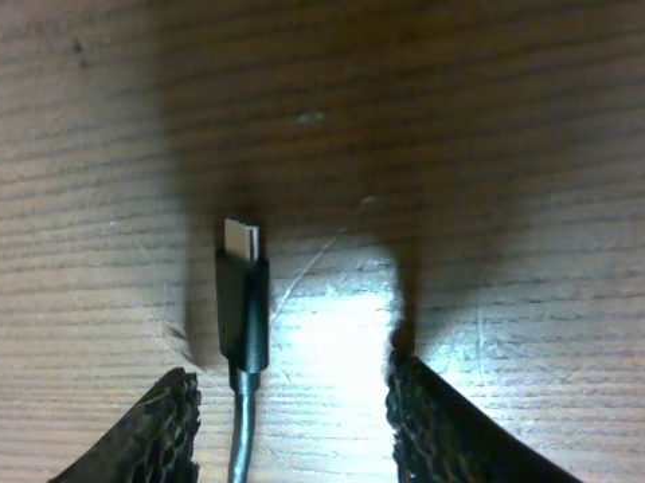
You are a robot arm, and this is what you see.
Estimate the distance that separates the surface at [379, 413] and the surface at [199, 149]. Tell me briefly. Measured in 3D, the distance from the surface at [379, 413] to the surface at [199, 149] is 2.9 inches.
Would you say the surface at [379, 413] sits under 2 inches away from the camera? (yes/no) No.
distance from camera to the surface at [199, 149]? Tell me briefly. The range from the camera to the surface at [199, 149] is 2.9 inches.
